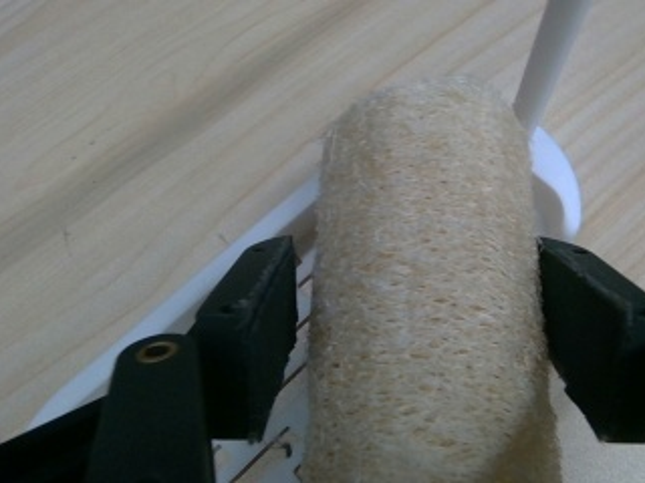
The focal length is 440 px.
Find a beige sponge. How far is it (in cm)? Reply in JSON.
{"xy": [432, 413], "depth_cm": 5.8}
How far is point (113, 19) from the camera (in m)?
0.17
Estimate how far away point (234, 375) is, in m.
0.07
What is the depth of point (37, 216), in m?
0.14
